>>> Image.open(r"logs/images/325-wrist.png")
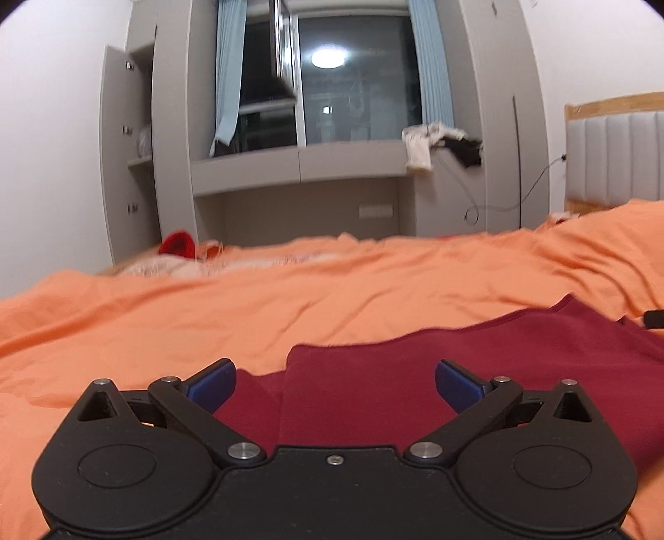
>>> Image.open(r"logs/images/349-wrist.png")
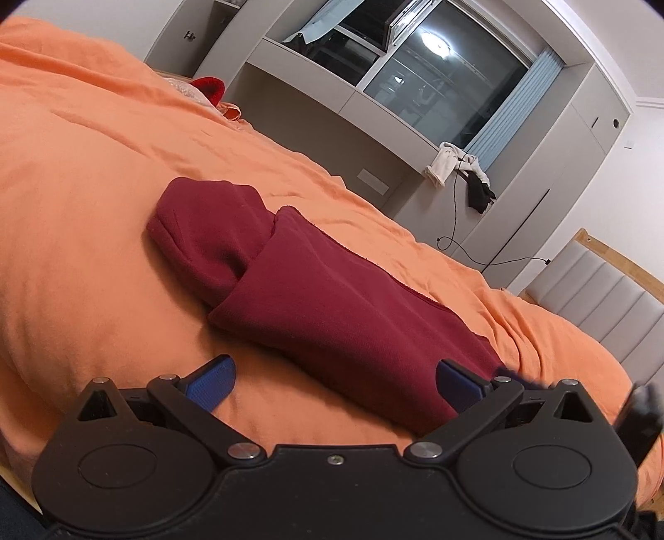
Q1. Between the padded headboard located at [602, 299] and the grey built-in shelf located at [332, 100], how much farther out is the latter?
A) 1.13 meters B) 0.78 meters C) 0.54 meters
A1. C) 0.54 meters

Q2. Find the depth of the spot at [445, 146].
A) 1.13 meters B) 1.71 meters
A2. B) 1.71 meters

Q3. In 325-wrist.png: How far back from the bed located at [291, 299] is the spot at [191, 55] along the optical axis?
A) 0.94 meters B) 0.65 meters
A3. A) 0.94 meters

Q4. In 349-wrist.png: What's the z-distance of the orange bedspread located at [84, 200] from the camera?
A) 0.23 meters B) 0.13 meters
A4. B) 0.13 meters

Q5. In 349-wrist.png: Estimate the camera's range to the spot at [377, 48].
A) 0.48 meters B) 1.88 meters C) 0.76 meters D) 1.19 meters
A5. B) 1.88 meters

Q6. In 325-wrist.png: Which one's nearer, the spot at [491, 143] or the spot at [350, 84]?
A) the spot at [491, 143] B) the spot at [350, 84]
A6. A) the spot at [491, 143]

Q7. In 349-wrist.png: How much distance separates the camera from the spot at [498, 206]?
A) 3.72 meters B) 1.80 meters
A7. B) 1.80 meters

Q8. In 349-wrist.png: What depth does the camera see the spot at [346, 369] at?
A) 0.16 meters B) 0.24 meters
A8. A) 0.16 meters

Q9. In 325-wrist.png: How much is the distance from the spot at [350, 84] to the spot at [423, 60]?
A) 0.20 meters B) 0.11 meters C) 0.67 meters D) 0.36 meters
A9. C) 0.67 meters

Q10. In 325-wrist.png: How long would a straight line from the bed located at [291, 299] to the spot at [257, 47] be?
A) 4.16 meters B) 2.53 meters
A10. B) 2.53 meters

